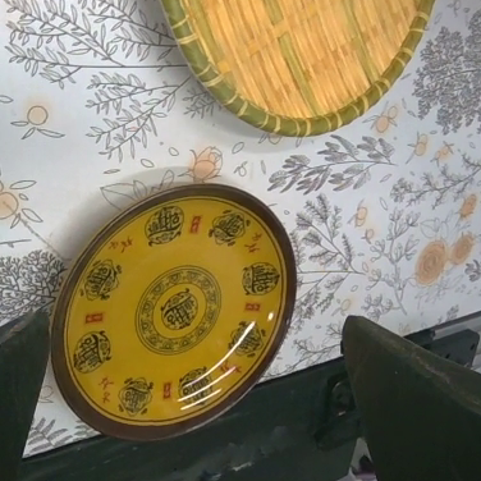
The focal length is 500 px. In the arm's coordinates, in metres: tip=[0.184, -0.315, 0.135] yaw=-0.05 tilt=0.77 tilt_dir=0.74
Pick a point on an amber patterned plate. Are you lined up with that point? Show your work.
Amber patterned plate: at (174, 307)
Where the gripper would land if it went straight down: (62, 233)
Offset right in the picture ≈ 0.059 m
Offset up in the picture ≈ -0.051 m
Picture right, in the arm's axes = (cos(yaw), sin(yaw)) = (cos(-0.05), sin(-0.05)) = (0.999, -0.050)
Picture up, in the arm's axes = (-sin(yaw), cos(yaw)) = (0.050, 0.999)
Move = offset right × picture right + offset up × picture up = 0.059 × (0.999, -0.050) + (-0.051) × (0.050, 0.999) = (0.056, -0.054) m
Goal = tip + move = (0.184, -0.315) + (0.056, -0.054) = (0.240, -0.369) m
Length of the move = √(0.056² + (-0.054)²) = 0.078 m
Lined up (within 0.02 m)? 0.078 ≥ 0.02, so no
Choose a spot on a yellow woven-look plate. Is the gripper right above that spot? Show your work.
Yellow woven-look plate: at (299, 41)
Where the gripper would land if it went straight down: (62, 233)
Offset right in the picture ≈ 0.126 m
Offset up in the picture ≈ 0.088 m
Picture right, in the arm's axes = (cos(yaw), sin(yaw)) = (cos(-0.05), sin(-0.05)) = (0.999, -0.050)
Picture up, in the arm's axes = (-sin(yaw), cos(yaw)) = (0.050, 0.999)
Move = offset right × picture right + offset up × picture up = 0.126 × (0.999, -0.050) + 0.088 × (0.050, 0.999) = (0.130, 0.082) m
Goal = tip + move = (0.184, -0.315) + (0.130, 0.082) = (0.314, -0.233) m
Length of the move = √(0.130² + 0.082²) = 0.154 m
Lined up (within 0.02 m)? 0.154 ≥ 0.02, so no
